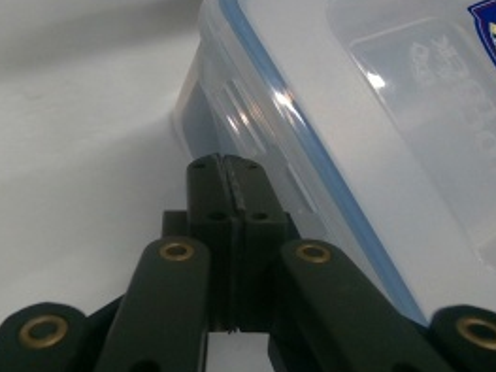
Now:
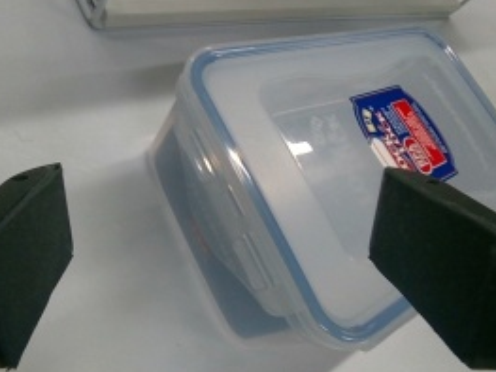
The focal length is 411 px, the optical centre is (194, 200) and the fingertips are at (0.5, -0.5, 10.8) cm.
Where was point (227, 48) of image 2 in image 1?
out of view
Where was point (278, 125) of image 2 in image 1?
[357, 58]
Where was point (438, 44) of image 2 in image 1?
out of view
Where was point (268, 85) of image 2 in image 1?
[341, 0]
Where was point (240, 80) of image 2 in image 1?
out of view
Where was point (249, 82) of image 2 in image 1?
out of view
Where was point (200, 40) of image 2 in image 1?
out of view
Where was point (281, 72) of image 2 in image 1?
out of view
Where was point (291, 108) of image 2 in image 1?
[377, 32]
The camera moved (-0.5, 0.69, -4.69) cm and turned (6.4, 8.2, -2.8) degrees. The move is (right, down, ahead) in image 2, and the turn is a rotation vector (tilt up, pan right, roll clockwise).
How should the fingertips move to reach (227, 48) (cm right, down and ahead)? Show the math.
Same point in image 1: out of view, so can't triangulate
Depth by eye ≈ 16.0 cm
Right of the camera = (x - centre x) · depth / focal length = (227 - 194) · 16.0 / 411 = 1.3 cm
Down from the camera = (y - centre y) · depth / focal length = (48 - 200) · 16.0 / 411 = -5.9 cm
Offset = (right, down, depth) - fingertips = (1.3, -5.9, 16.0) - (0.5, -0.5, 10.8) = (0.8, -5.4, 5.2) cm
Between the fingers? no
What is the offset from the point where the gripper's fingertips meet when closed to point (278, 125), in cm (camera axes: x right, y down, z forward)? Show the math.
Same point in image 1: (357, 58)
Lens distortion: small
Without the rotation = (357, 58) rotated by (-6.4, -8.2, 2.8) degrees = (294, 119)
Shift in x = 294 - 278 = 16 px
Pixels from centre = 294 - 194 = 100 px
Depth = (focal length · move right - pixels from centre · move ahead) / shift = (411 · (-0.5) - 100 · (-4.69)) / 16 = (-205.5 - (-469)) / 16 = 263.5 / 16 = 16.5 cm
Right of the camera = (x - centre x) · depth / focal length = (278 - 194) · 16.5 / 411 = 3.4 cm
Down from the camera = (y - centre y) · depth / focal length = (125 - 200) · 16.5 / 411 = -3.0 cm
Offset = (right, down, depth) - fingertips = (3.4, -3.0, 16.5) - (0.5, -0.5, 10.8) = (2.9, -2.5, 5.7) cm
Between the fingers? no
